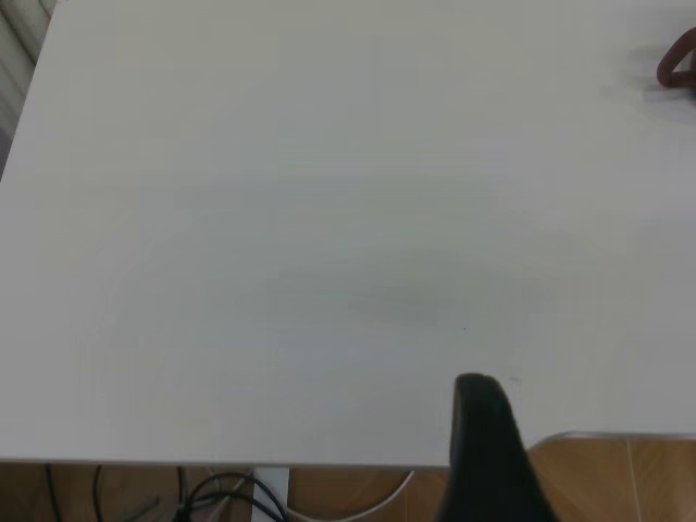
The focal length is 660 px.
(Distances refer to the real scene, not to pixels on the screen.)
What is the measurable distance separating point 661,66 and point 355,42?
0.840ft

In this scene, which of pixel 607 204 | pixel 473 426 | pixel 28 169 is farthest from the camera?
pixel 28 169

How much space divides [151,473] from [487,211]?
91.4 centimetres

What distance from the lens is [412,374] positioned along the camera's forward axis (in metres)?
0.462

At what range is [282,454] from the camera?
44.4cm

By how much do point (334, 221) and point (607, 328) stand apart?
215mm

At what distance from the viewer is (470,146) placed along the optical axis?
546 mm

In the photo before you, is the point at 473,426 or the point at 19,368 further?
the point at 19,368

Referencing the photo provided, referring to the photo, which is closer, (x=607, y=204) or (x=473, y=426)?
(x=473, y=426)

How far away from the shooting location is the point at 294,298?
493 millimetres

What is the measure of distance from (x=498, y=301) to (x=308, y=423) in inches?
6.35

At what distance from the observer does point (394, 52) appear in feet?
1.949

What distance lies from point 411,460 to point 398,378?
2.17 inches

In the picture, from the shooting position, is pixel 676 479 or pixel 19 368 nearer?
pixel 19 368

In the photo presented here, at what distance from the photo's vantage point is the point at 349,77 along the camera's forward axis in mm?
584

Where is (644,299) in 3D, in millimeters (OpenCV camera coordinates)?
(206, 22, 479)

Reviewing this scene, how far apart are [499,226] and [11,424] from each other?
37.7cm

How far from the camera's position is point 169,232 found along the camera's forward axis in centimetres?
52.3

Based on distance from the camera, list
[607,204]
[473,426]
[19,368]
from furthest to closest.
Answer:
[607,204]
[19,368]
[473,426]

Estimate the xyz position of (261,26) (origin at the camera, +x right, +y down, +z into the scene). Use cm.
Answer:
(-8.6, -22.3, 61.5)

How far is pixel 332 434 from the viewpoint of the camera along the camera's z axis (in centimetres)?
44.7

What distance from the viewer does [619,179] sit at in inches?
20.66

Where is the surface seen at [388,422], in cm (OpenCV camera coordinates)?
(2.2, 10.4, 44.9)
